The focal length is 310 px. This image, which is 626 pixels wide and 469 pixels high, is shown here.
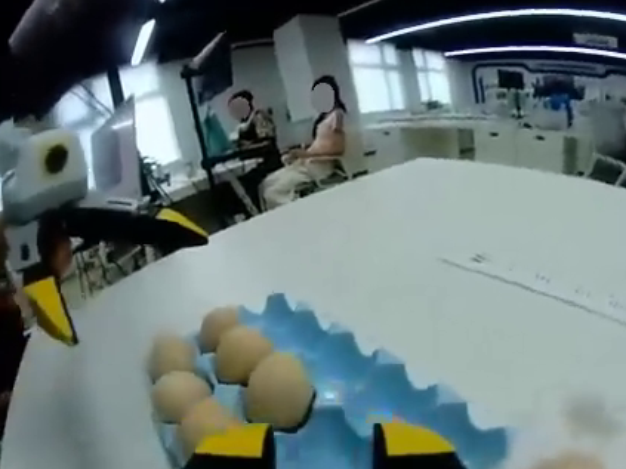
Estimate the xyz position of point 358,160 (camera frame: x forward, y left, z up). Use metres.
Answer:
(3.543, -0.526, 0.875)

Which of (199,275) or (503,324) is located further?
(199,275)

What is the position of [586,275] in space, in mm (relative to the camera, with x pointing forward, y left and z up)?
(243, -303, -32)

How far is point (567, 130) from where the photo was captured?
1.732 m

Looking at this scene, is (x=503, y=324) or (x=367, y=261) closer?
(x=503, y=324)

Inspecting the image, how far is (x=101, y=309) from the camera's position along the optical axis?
42.2 centimetres

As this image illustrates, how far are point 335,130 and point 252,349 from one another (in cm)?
218.7

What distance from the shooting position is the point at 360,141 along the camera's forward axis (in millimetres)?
3482

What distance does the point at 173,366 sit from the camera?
0.654 feet

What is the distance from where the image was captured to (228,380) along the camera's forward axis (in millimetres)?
184

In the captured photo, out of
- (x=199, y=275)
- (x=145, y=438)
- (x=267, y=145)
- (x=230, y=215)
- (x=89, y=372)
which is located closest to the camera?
(x=145, y=438)

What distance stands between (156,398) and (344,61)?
4.714 m

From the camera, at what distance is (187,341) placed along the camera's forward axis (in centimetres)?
22.4

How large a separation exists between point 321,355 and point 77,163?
257 mm

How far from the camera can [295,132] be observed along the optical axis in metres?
4.288

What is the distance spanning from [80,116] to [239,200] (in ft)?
9.822

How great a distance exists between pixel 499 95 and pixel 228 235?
6183 mm

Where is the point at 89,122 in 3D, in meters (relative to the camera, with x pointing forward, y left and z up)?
(3.118, 2.913, 1.600)

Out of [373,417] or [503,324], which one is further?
[503,324]

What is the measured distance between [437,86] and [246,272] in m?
6.607

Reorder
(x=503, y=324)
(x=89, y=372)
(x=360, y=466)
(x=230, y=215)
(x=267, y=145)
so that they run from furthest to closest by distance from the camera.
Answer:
(x=267, y=145) > (x=230, y=215) > (x=89, y=372) > (x=503, y=324) > (x=360, y=466)

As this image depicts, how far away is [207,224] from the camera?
207.0 cm

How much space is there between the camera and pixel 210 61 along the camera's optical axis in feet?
4.890
